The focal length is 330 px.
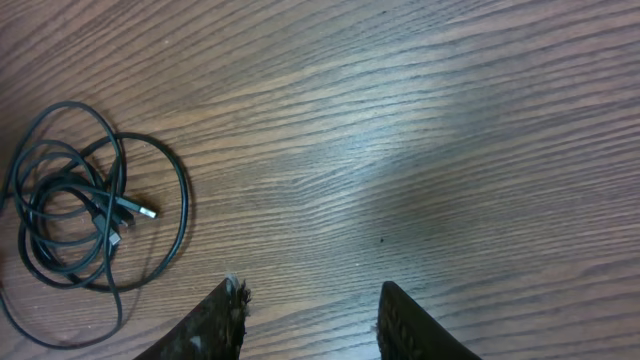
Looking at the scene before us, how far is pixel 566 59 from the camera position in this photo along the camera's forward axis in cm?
18.6

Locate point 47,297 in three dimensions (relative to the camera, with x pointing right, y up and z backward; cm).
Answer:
(-25.8, -11.4, -30.7)

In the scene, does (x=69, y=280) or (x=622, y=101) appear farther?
(x=69, y=280)

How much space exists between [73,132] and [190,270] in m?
0.158

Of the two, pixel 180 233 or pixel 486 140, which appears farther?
pixel 180 233

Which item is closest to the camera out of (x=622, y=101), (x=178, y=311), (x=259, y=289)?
(x=622, y=101)

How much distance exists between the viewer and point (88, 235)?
0.286 meters

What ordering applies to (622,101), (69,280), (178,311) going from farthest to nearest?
(69,280) > (178,311) > (622,101)

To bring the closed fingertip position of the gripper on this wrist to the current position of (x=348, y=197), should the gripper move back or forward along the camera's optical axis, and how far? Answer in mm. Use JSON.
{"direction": "forward", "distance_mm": 132}

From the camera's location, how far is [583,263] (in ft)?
0.641

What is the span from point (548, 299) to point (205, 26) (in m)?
0.298

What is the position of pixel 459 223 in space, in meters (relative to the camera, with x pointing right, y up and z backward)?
(0.093, -0.029, -0.210)

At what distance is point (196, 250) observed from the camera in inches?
10.28

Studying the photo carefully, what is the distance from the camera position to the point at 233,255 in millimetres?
253

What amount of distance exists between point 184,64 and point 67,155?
0.448 feet

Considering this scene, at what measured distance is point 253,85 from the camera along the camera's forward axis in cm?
23.4

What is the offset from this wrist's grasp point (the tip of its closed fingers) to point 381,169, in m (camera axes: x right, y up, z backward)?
(0.044, 0.041, -0.124)

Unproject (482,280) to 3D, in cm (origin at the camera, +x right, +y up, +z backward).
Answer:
(10.8, -6.7, -21.1)

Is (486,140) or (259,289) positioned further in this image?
(259,289)

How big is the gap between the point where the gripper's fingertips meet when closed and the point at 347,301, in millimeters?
152

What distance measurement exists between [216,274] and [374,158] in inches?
6.09

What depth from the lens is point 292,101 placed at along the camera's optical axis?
0.228 metres

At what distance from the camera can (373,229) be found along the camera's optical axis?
224 millimetres

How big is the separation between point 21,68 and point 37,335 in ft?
0.832

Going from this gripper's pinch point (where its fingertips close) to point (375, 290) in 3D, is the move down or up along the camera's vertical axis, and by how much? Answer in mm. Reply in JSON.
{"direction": "down", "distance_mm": 44}

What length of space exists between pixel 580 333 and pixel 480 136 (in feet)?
0.451

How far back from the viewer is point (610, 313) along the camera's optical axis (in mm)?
195
